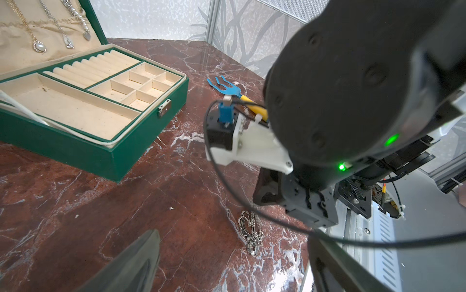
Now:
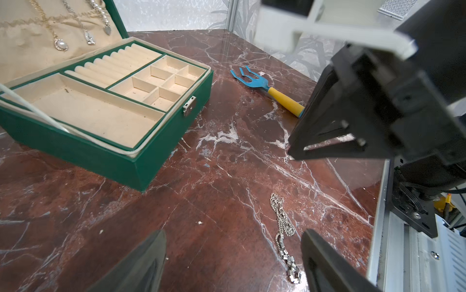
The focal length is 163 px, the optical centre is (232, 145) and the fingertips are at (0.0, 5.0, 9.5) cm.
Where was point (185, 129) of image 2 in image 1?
[160, 129]
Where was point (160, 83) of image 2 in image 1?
[138, 87]
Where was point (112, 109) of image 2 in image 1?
[90, 108]
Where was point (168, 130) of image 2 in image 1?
[144, 127]
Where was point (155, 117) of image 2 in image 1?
[132, 116]
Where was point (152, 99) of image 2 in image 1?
[129, 101]
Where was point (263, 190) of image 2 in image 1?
[231, 182]
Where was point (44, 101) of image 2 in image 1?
[21, 98]
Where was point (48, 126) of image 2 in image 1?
[27, 119]
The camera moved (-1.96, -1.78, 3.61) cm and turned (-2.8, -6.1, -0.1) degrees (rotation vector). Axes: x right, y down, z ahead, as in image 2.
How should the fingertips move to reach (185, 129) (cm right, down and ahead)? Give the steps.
Match in image 1: (160, 129)
Lens distortion: small
With the camera's turn undone = (160, 129) rotated by (2.8, 6.1, 0.1) degrees = (180, 122)
Parallax in y = 122 - 129 = -7 px, too small to triangulate
Depth ≈ 27.0 cm
Right of the camera ≈ -7.8 cm
Down from the camera ≈ -2.4 cm
Offset = (right, down, depth) - fingertips = (-7.8, -2.4, 27.0) - (0.0, 5.0, 9.5) = (-7.8, -7.4, 17.5) cm
Between the fingers? no
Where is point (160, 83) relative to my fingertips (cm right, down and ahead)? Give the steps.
Match in image 1: (138, 87)
Lens distortion: small
With the camera's turn undone = (138, 87) rotated by (2.8, 6.1, 0.1) degrees = (159, 81)
Parallax in y = 81 - 83 = -2 px, too small to triangulate
Depth ≈ 25.4 cm
Right of the camera ≈ -11.1 cm
Down from the camera ≈ -9.0 cm
Offset = (right, down, depth) - fingertips = (-11.1, -9.0, 25.4) - (0.0, 5.0, 9.5) = (-11.1, -14.0, 15.9) cm
Between the fingers? no
